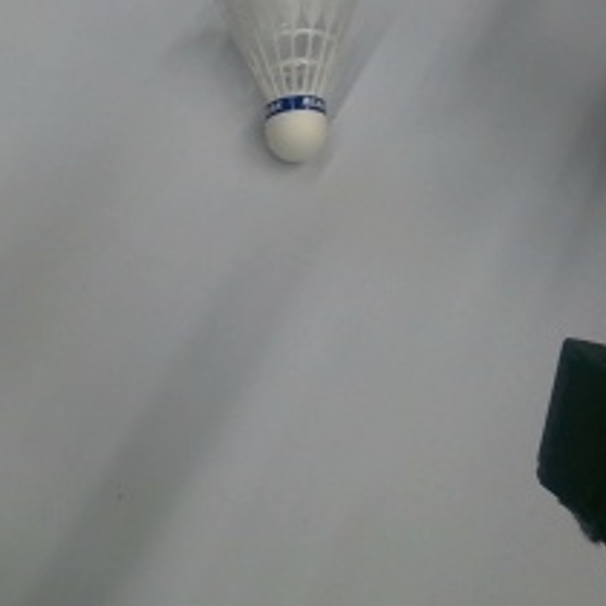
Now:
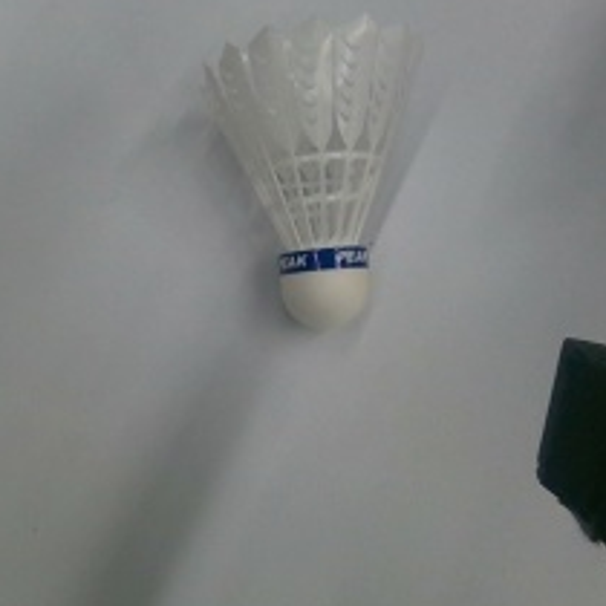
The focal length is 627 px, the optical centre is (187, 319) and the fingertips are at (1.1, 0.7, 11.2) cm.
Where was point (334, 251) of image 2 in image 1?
[302, 97]
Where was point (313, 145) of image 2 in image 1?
[286, 24]
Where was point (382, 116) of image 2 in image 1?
[334, 7]
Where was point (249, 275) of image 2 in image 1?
[245, 131]
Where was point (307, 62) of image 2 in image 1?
out of view
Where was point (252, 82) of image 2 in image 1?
out of view
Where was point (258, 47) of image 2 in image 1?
out of view
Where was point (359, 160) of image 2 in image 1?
[318, 36]
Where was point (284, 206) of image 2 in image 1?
[268, 71]
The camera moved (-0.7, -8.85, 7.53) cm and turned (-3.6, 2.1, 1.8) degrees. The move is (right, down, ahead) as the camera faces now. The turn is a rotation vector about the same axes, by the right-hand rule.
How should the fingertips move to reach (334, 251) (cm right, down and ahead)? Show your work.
In image 1: (302, 97)
Lens distortion: small
Corrected for the turn = (302, 97) rotated by (3.6, -2.1, -1.8) degrees = (273, 50)
Disparity in y = 50 - 251 = -201 px
Pixels from centre = 50 - 319 = -269 px
Depth = (focal length × move down - pixels from centre × move ahead) / disparity = (627 × (-8.85) - (-269) × 7.53) / (-201) = (-5548.95 - (-2025.57)) / (-201) = -3523.38 / (-201) = 17.5 cm
Right of the camera = (x - centre x) × depth / focal length = (334 - 187) × 17.5 / 627 = 4.1 cm
Down from the camera = (y - centre y) × depth / focal length = (251 - 319) × 17.5 / 627 = -1.9 cm
From the fingertips = (right, down, depth) - fingertips = (4.1, -1.9, 17.5) - (1.1, 0.7, 11.2) = (3.0, -2.6, 6.3) cm
Would closing now pinch that exact spot? no
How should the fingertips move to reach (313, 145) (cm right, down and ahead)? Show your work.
In image 1: (286, 24)
Lens distortion: small
Corrected for the turn = (286, 24) rotated by (3.6, -2.1, -1.8) degrees = (255, -27)
Disparity in y = -27 - 145 = -172 px
Pixels from centre = -27 - 319 = -346 px
Depth = (focal length × move down - pixels from centre × move ahead) / disparity = (627 × (-8.85) - (-346) × 7.53) / (-172) = (-5548.95 - (-2605.38)) / (-172) = -2943.57 / (-172) = 17.1 cm
Right of the camera = (x - centre x) × depth / focal length = (313 - 187) × 17.1 / 627 = 3.4 cm
Down from the camera = (y - centre y) × depth / focal length = (145 - 319) × 17.1 / 627 = -4.7 cm
From the fingertips = (right, down, depth) - fingertips = (3.4, -4.7, 17.1) - (1.1, 0.7, 11.2) = (2.3, -5.4, 5.9) cm
Would closing now pinch that exact spot? no
